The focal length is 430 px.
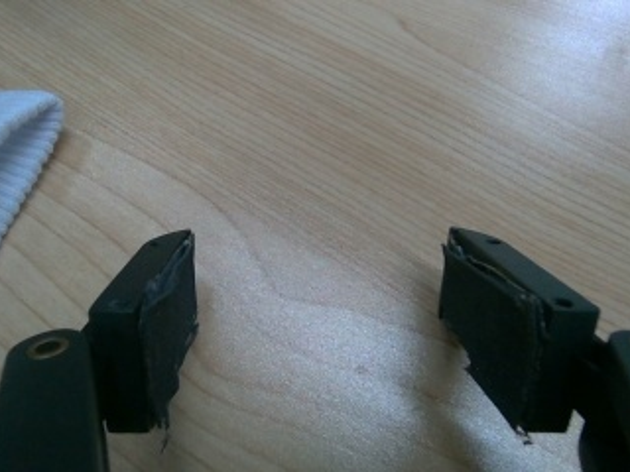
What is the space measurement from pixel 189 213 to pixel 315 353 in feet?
0.170

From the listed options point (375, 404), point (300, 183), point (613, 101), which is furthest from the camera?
point (613, 101)

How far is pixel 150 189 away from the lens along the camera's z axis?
0.121 metres

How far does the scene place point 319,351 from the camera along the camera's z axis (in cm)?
10.4

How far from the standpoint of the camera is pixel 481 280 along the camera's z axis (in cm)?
7.9

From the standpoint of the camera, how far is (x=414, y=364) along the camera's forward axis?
0.104 m

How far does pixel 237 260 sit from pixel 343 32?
0.095 m

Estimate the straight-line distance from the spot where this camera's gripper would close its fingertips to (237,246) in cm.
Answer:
2.2

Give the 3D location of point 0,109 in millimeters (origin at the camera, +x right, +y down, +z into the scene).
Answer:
(-87, -35, 112)

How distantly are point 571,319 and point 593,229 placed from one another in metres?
0.072

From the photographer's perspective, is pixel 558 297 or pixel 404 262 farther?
pixel 404 262

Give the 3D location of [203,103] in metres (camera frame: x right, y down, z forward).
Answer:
(-0.036, -0.043, 0.136)

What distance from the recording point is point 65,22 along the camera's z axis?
150 millimetres

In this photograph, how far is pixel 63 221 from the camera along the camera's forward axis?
0.115 meters

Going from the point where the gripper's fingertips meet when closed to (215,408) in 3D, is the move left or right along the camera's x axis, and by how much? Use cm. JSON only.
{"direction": "left", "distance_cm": 2.3}

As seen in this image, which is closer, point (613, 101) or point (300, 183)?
point (300, 183)

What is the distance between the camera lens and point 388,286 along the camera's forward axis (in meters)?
0.113

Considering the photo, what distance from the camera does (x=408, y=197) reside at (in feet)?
0.410

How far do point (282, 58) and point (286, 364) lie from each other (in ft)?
0.337

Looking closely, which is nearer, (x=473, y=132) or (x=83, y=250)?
(x=83, y=250)

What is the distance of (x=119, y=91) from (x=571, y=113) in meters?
0.147

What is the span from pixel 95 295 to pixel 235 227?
0.041 metres

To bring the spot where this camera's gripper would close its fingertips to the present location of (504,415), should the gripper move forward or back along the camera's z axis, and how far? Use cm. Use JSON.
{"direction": "back", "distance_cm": 3.7}

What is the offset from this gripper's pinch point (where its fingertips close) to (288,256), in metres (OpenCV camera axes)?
(-0.007, -0.001, 0.002)

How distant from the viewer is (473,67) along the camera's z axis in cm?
14.9

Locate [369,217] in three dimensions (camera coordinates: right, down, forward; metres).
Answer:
(0.015, -0.005, 0.121)

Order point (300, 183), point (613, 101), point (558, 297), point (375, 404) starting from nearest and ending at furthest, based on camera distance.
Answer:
point (558, 297) < point (375, 404) < point (300, 183) < point (613, 101)
